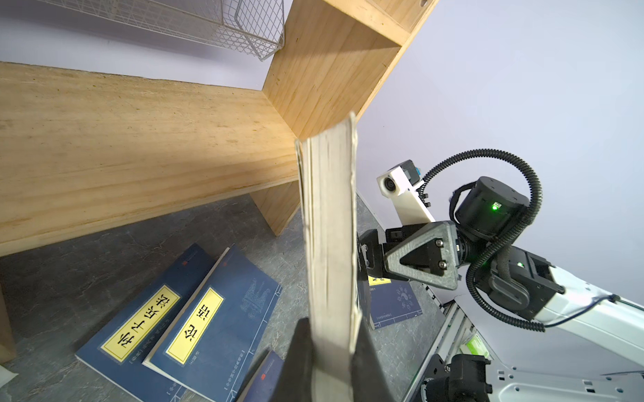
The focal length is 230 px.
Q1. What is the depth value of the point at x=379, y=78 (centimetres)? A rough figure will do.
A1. 30 centimetres

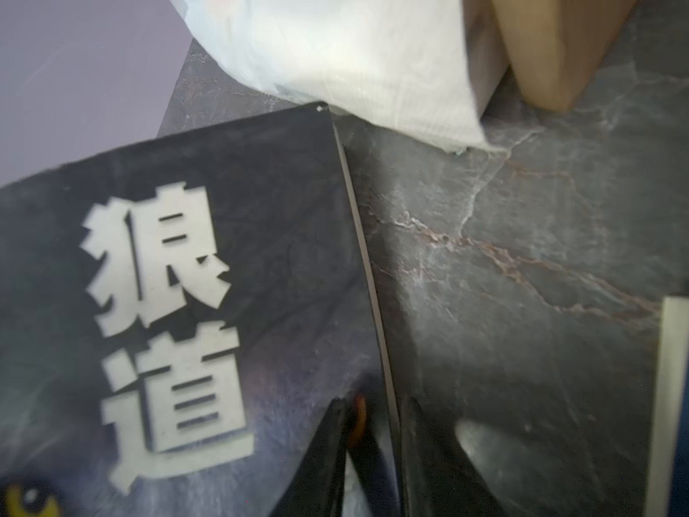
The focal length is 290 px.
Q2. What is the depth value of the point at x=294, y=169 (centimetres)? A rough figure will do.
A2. 12 centimetres

